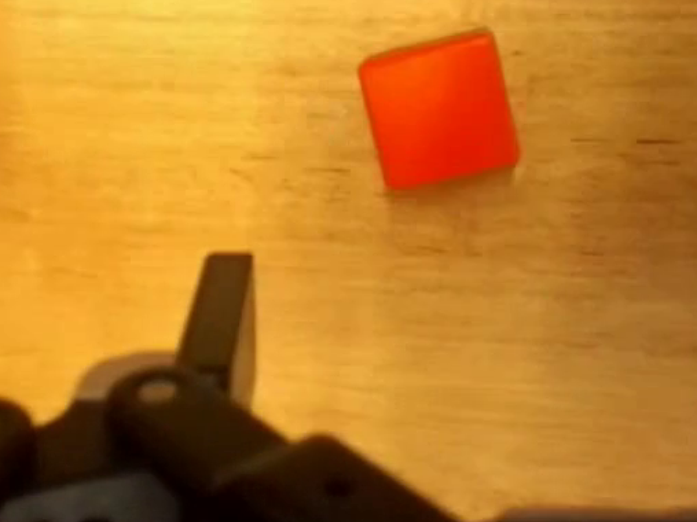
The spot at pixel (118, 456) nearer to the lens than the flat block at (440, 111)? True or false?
true

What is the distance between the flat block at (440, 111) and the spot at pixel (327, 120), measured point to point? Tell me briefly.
4.5 cm or so.

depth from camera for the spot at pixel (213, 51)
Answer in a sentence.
It's about 30.2 cm away.

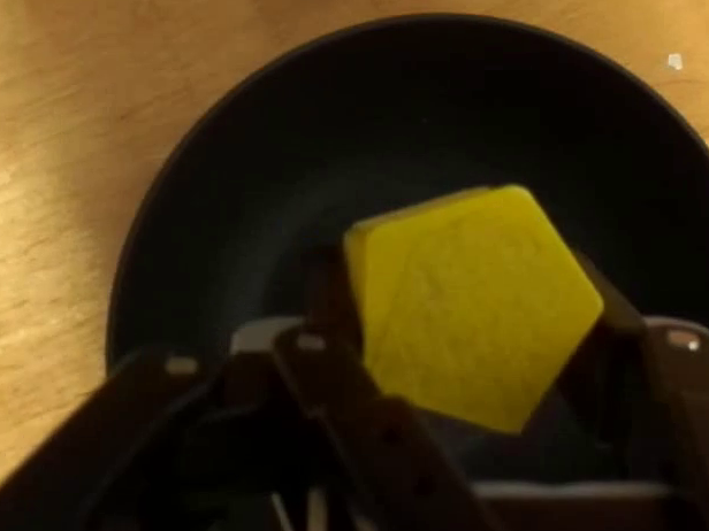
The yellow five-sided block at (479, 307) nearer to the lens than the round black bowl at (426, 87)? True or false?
true

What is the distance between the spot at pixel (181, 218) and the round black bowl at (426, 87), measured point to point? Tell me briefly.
7.7 cm or so.

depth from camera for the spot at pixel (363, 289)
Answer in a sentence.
It's about 14.3 cm away.

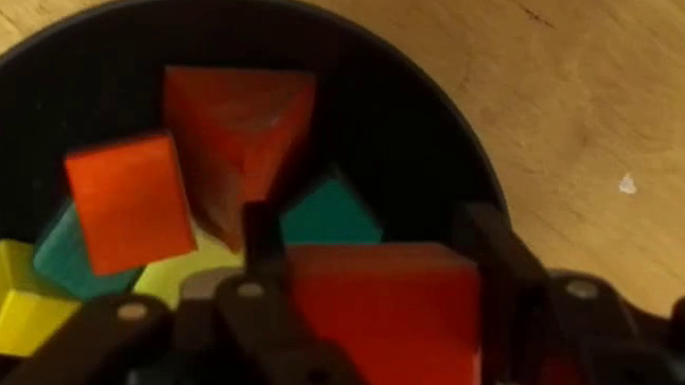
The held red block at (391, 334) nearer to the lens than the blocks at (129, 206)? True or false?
true

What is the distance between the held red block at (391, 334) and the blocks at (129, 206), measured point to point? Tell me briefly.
8.1 cm or so.

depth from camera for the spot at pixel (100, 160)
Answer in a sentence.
It's about 19.3 cm away.

